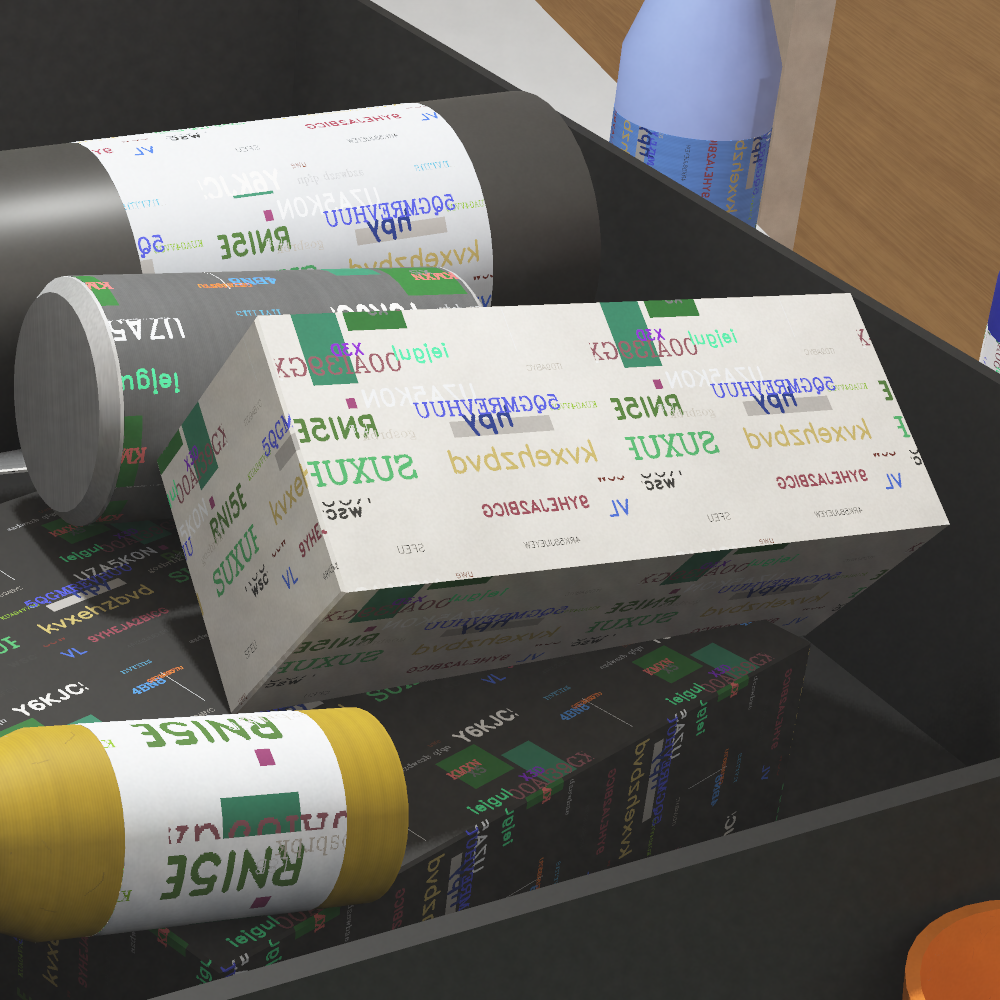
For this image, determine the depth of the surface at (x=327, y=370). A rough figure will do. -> 54 centimetres
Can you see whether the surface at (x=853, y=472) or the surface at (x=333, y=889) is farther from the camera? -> The surface at (x=853, y=472)
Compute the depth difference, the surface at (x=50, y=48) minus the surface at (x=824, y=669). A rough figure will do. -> 20 centimetres
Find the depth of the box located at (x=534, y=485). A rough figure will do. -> 55 centimetres
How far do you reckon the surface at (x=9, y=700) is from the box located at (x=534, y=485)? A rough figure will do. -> 14 centimetres
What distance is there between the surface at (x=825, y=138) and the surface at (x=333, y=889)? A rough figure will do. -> 398 centimetres
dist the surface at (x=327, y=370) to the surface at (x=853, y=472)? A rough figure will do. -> 15 centimetres
